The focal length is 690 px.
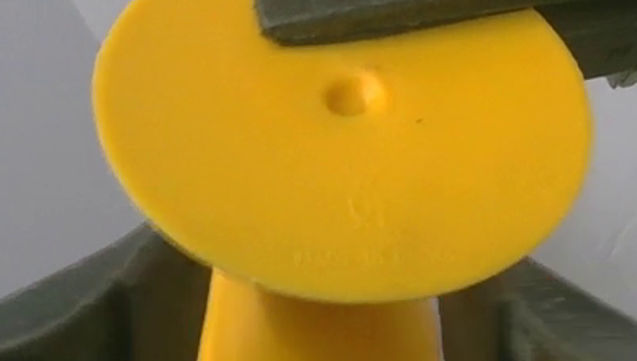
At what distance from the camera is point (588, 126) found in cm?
10.2

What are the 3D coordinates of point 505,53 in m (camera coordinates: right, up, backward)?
(0.031, 0.021, -0.111)

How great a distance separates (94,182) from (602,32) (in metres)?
0.696

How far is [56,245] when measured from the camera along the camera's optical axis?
0.713 metres

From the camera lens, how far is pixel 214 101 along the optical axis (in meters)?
0.104

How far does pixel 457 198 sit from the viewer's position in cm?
9.6

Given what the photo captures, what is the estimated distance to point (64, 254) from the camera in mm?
719

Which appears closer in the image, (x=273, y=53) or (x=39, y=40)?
(x=273, y=53)

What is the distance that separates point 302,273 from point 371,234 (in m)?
0.011

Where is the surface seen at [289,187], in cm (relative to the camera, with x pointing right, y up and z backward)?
(-0.4, -0.1, -9.7)

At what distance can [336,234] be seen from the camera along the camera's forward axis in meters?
0.093

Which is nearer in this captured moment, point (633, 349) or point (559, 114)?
point (633, 349)

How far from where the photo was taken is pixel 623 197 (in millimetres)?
588

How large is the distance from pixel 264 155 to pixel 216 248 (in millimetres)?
16

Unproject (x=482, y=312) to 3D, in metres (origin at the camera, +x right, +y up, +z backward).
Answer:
(0.023, -0.018, -0.097)

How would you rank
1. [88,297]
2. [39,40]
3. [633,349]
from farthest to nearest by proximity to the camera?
[39,40] → [88,297] → [633,349]

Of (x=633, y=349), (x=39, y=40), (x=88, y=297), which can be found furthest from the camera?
(x=39, y=40)

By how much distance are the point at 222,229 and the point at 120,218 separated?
715 mm

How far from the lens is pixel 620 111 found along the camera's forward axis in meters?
0.546

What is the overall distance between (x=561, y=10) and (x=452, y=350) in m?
0.065

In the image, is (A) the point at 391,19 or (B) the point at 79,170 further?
(B) the point at 79,170

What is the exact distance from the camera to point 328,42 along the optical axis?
4.39 inches

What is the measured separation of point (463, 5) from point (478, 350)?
55 mm
